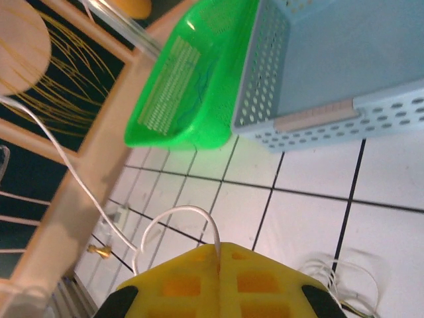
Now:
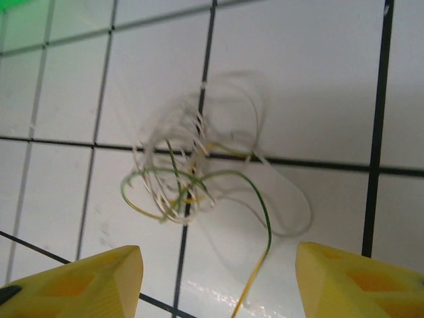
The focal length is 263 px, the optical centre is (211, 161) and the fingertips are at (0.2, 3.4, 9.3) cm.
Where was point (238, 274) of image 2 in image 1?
out of view
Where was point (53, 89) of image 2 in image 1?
[223, 212]
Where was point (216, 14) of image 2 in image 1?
[351, 205]
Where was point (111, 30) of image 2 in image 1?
[272, 188]
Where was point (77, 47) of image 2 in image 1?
[245, 191]
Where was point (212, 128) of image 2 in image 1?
[342, 284]
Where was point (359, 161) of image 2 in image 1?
out of view
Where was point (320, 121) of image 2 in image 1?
out of view
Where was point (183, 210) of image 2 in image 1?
out of view
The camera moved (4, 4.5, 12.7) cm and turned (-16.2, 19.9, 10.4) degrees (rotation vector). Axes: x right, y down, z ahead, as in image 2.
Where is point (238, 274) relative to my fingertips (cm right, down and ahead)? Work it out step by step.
In image 1: out of view, so can't triangulate
Depth ≈ 14.7 cm
Right of the camera = (x - centre x) × depth / focal length = (238 - 211) × 14.7 / 263 = 1.5 cm
Down from the camera = (y - centre y) × depth / focal length = (274 - 161) × 14.7 / 263 = 6.3 cm
From the fingertips = (right, down, depth) - fingertips = (1.5, 6.3, 14.7) - (0.2, 3.4, 9.3) = (1.3, 2.9, 5.4) cm
Would closing now pinch that exact spot? no
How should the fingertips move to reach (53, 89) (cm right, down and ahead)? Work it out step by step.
In image 1: (223, 212)
Lens distortion: small
Without the rotation = (223, 212) rotated by (16.2, -19.9, -10.4) degrees = (132, 143)
Parallax in x = 132 - 53 = 79 px
Pixels from centre = 132 - 211 = -79 px
Depth = (focal length × move right - pixels from centre × move ahead) / parallax = (263 × 4 - (-79) × 12.7) / 79 = (1052 - (-1003.3)) / 79 = 2055.3 / 79 = 26.0 cm
Right of the camera ≈ -15.9 cm
Down from the camera ≈ -7.3 cm
From the fingertips = (right, down, depth) - fingertips = (-15.9, -7.3, 26.0) - (0.2, 3.4, 9.3) = (-16.1, -10.7, 16.7) cm
Would closing now pinch that exact spot? no
